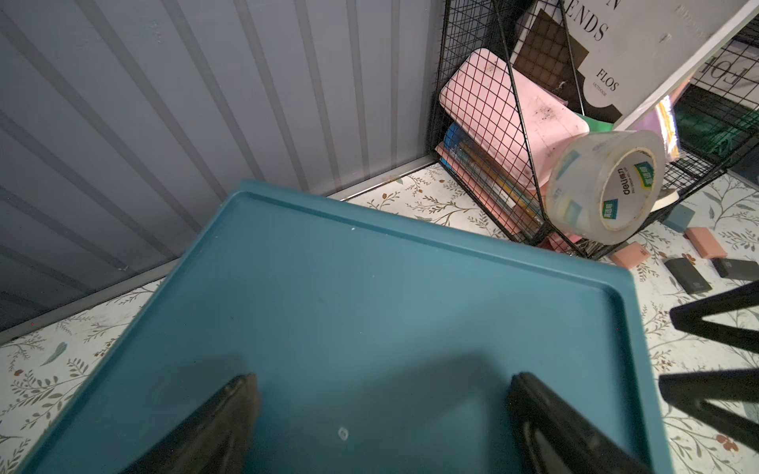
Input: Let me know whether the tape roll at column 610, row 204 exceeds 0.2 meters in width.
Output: no
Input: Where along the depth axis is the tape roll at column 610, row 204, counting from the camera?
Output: 0.311 meters
